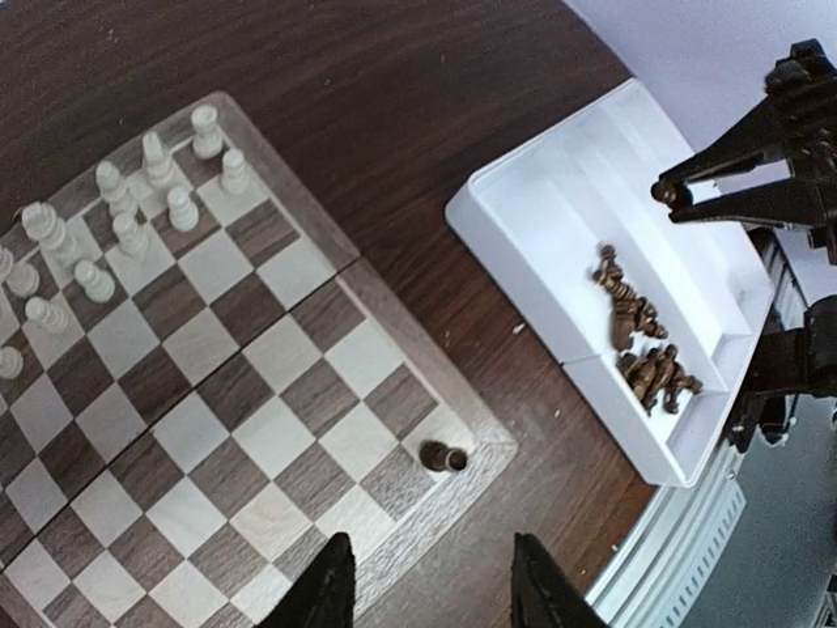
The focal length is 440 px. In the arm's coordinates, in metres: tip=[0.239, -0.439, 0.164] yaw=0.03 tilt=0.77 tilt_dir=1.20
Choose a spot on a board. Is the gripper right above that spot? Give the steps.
Board: at (233, 412)
Where the gripper would land: (344, 496)
Offset right in the picture ≈ -0.056 m
Offset up in the picture ≈ 0.039 m
Picture right, in the arm's axes = (cos(yaw), sin(yaw)) = (cos(0.03), sin(0.03)) = (1.000, 0.030)
Picture up, in the arm's axes = (-sin(yaw), cos(yaw)) = (-0.030, 1.000)
Move = offset right · picture right + offset up · picture up = -0.056 · (1.000, 0.030) + 0.039 · (-0.030, 1.000) = (-0.057, 0.037) m
New position = tip + move = (0.239, -0.439) + (-0.057, 0.037) = (0.182, -0.402) m
Length of the move = √((-0.057)² + 0.037²) = 0.068 m
Lined up (within 0.02 m)? 0.068 ≥ 0.02, so no
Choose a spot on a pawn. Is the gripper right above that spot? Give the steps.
Pawn: at (185, 215)
Where the gripper would land: (344, 496)
Offset right in the picture ≈ -0.094 m
Offset up in the picture ≈ 0.133 m
Picture right, in the arm's axes = (cos(yaw), sin(yaw)) = (cos(0.03), sin(0.03)) = (1.000, 0.030)
Picture up, in the arm's axes = (-sin(yaw), cos(yaw)) = (-0.030, 1.000)
Move = offset right · picture right + offset up · picture up = -0.094 · (1.000, 0.030) + 0.133 · (-0.030, 1.000) = (-0.098, 0.130) m
New position = tip + move = (0.239, -0.439) + (-0.098, 0.130) = (0.141, -0.309) m
Length of the move = √((-0.098)² + 0.130²) = 0.163 m
Lined up (within 0.02 m)? 0.163 ≥ 0.02, so no
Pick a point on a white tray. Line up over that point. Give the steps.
White tray: at (536, 215)
Where the gripper would land: (344, 496)
Offset right in the picture ≈ 0.135 m
Offset up in the picture ≈ 0.191 m
Picture right, in the arm's axes = (cos(yaw), sin(yaw)) = (cos(0.03), sin(0.03)) = (1.000, 0.030)
Picture up, in the arm's axes = (-sin(yaw), cos(yaw)) = (-0.030, 1.000)
Move = offset right · picture right + offset up · picture up = 0.135 · (1.000, 0.030) + 0.191 · (-0.030, 1.000) = (0.129, 0.195) m
New position = tip + move = (0.239, -0.439) + (0.129, 0.195) = (0.368, -0.244) m
Length of the move = √(0.129² + 0.195²) = 0.234 m
Lined up before the move (within 0.02 m)? 0.234 ≥ 0.02, so no
